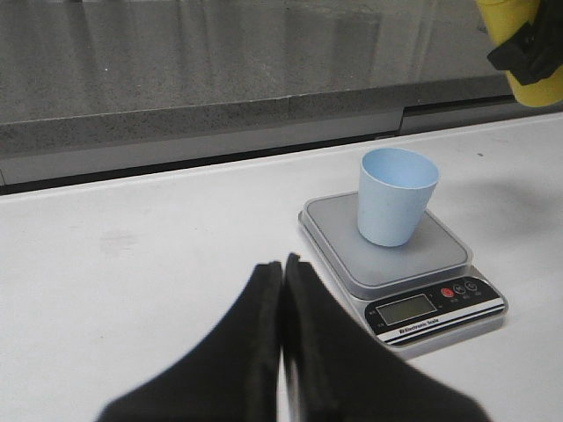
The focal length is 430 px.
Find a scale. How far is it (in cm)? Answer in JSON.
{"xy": [334, 225], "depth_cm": 47.2}
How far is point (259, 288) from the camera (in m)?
0.107
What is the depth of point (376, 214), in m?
0.424
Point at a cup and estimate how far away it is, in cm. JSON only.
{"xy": [396, 196], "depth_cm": 39.7}
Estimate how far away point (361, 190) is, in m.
0.429
